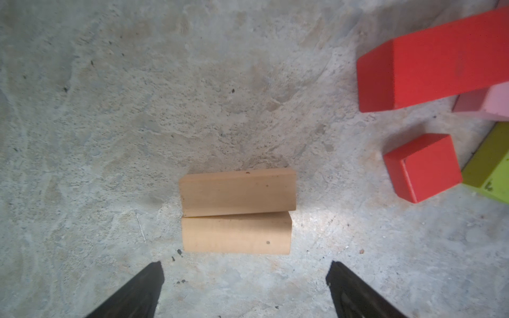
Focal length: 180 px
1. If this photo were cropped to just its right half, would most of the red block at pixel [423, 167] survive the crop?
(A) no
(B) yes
(B)
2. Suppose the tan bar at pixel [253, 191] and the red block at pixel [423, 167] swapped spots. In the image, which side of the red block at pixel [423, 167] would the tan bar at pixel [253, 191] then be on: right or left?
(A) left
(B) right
(B)
